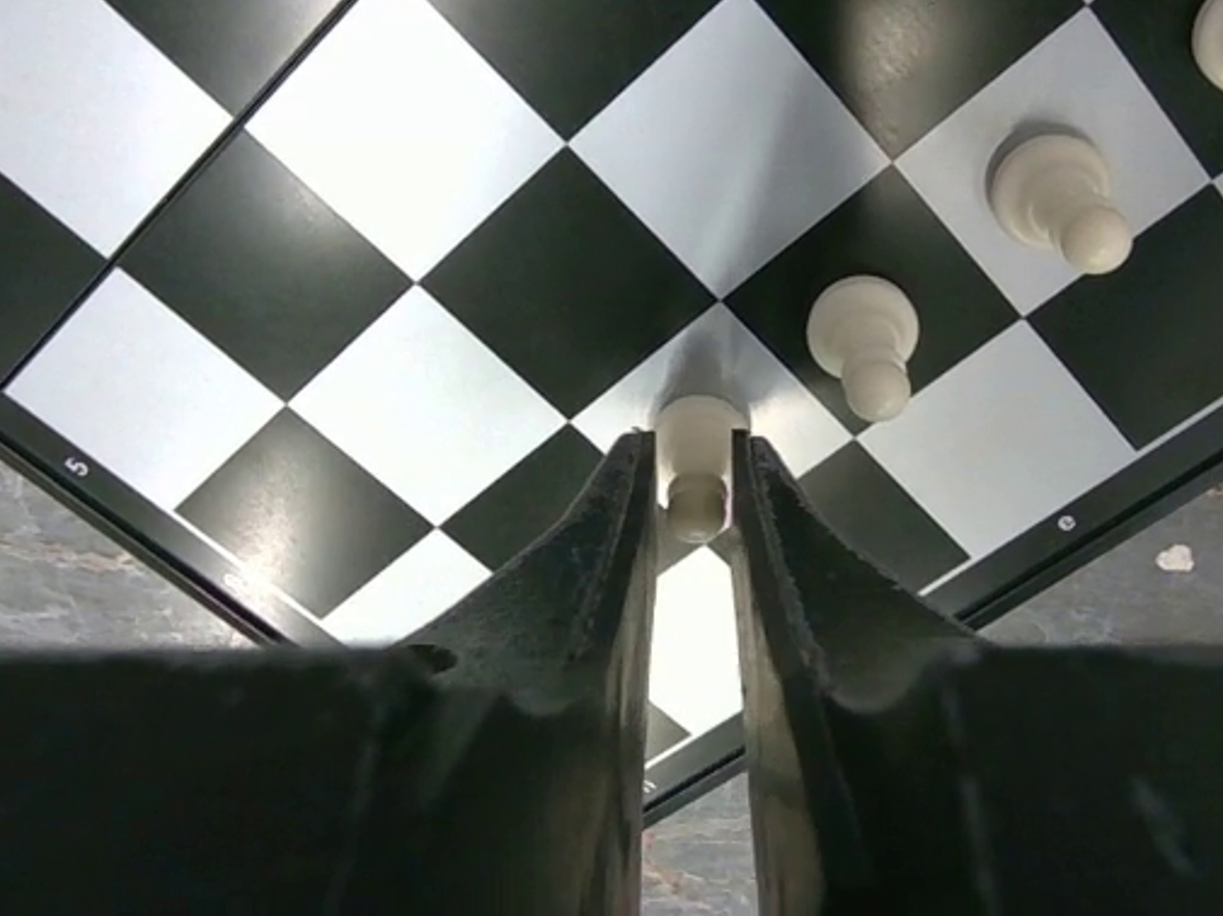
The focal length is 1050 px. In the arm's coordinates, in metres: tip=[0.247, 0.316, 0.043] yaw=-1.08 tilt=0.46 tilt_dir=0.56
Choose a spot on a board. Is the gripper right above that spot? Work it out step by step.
Board: at (323, 115)
Going straight down, the gripper lands at: (694, 446)
Error right in the image ≈ -0.050 m
Error up in the image ≈ 0.047 m
Image right, in the arm's axes = (cos(yaw), sin(yaw)) = (cos(-1.08), sin(-1.08)) = (0.471, -0.882)
Image up, in the arm's axes = (-sin(yaw), cos(yaw)) = (0.882, 0.471)
Move = error right * image right + error up * image up = -0.050 * (0.471, -0.882) + 0.047 * (0.882, 0.471) = (0.018, 0.066) m
New position = tip + move = (0.247, 0.316) + (0.018, 0.066) = (0.265, 0.382) m
Distance to move = sqrt(0.018^2 + 0.066^2) = 0.068 m
Lined up (within 0.02 m)? 0.068 >= 0.02, so no
